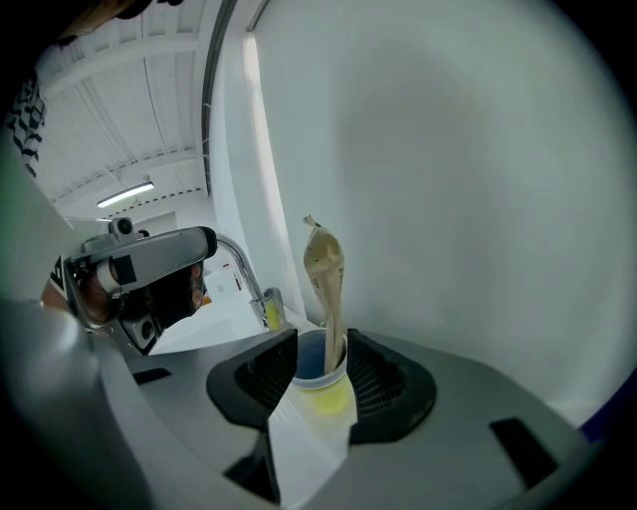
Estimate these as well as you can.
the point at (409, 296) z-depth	243 mm
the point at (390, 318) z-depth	289 mm
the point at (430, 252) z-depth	199 mm
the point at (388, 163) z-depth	212 mm
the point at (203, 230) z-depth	92 mm
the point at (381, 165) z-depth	222 mm
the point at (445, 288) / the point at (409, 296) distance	66 mm
